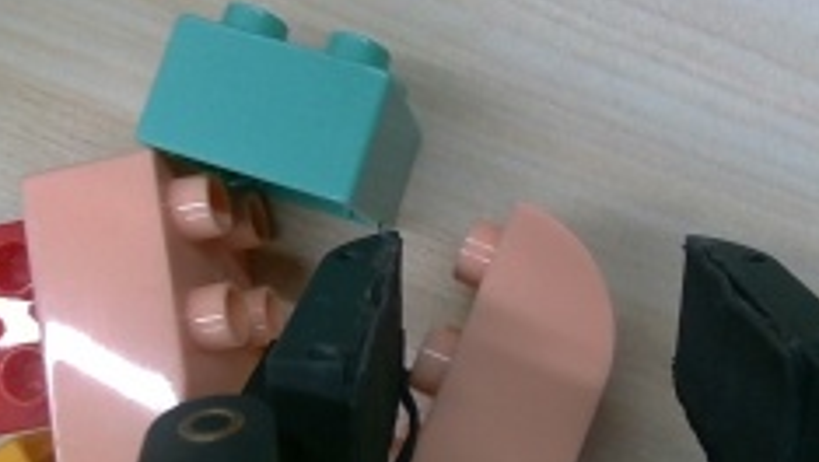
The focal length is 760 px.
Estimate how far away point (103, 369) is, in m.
0.100
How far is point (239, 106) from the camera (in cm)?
10.3
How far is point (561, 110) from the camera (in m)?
0.132
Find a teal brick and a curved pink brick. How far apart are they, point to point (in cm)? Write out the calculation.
Teal brick: pixel (281, 113), depth ≈ 10.2 cm
Curved pink brick: pixel (509, 439), depth ≈ 8.6 cm
Difference across the image ≈ 5.0 cm
Depth difference = 10.2 − 8.6 = 1.6 cm
Total distance = √(difference across the image² + depth difference²) = √(5.0² + 1.6²) = 5.2 cm
